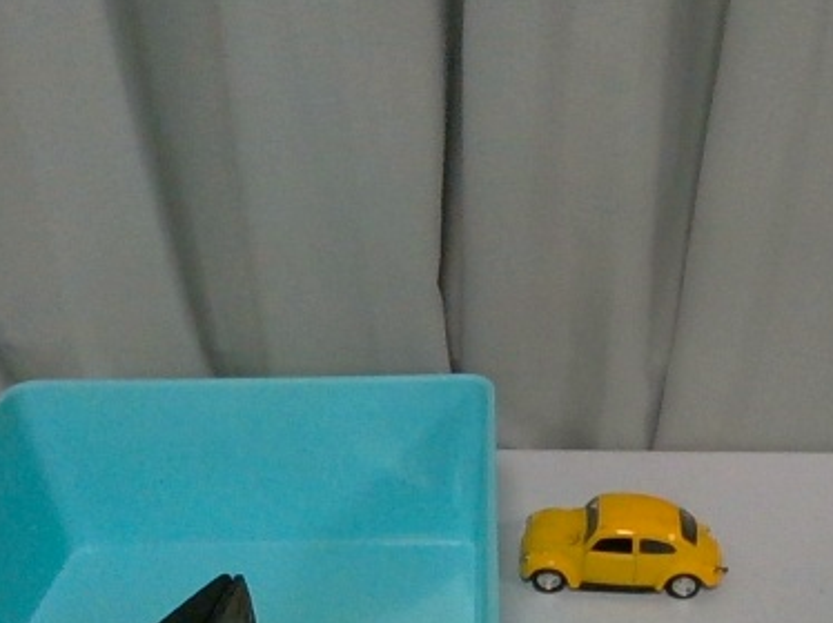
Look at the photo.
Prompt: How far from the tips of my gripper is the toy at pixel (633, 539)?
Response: 13.7 inches

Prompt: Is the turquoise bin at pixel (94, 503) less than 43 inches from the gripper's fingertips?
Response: yes

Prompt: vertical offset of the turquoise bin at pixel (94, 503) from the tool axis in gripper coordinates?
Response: down 8.5 inches

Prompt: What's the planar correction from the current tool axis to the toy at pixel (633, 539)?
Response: right 2.0 inches, then down 8.4 inches

